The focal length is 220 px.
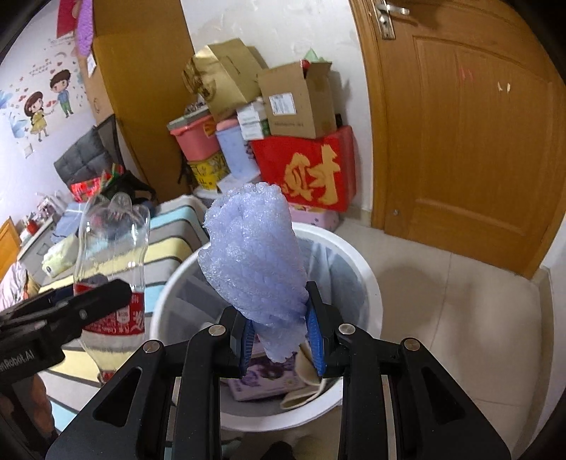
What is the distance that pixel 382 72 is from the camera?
481 mm

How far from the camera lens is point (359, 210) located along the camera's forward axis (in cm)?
93.4

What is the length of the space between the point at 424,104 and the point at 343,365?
73.6 centimetres

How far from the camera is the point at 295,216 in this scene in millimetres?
937

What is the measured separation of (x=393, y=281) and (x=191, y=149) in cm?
106.2

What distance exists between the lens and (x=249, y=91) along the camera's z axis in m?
0.67

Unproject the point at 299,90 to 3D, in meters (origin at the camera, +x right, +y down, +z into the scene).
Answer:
(0.066, -0.438, 0.554)

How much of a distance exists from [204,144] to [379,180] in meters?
0.80

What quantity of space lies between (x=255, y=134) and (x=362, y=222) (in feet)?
2.00

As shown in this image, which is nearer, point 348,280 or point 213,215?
point 213,215

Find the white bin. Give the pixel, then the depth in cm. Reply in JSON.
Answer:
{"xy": [368, 283], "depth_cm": 18.2}

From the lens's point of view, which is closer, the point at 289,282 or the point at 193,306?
the point at 289,282

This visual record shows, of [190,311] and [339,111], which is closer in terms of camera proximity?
[190,311]

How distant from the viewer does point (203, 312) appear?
0.882 feet

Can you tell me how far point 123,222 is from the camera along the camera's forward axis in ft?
0.38

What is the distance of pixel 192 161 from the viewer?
39.65 inches

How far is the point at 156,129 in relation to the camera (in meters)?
0.88

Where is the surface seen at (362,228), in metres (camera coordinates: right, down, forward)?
(0.393, -0.030, 0.955)

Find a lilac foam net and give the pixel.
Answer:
(253, 262)
